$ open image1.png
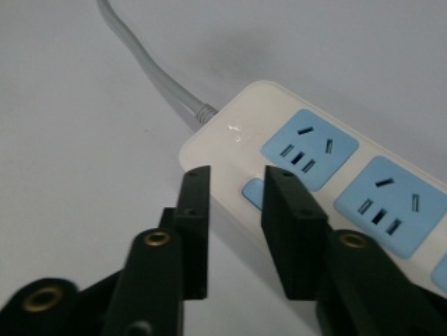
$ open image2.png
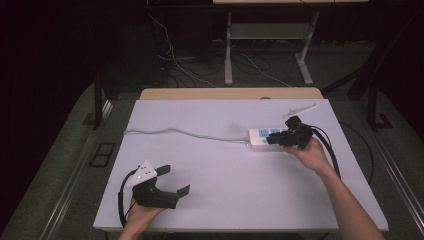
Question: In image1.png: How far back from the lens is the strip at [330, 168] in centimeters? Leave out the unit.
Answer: 14.0

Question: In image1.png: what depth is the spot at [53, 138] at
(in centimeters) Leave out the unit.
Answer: 21.4

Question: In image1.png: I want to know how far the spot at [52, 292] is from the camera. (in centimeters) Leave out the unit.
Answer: 5.8

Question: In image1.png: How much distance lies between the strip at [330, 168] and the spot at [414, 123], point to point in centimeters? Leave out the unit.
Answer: 7.3

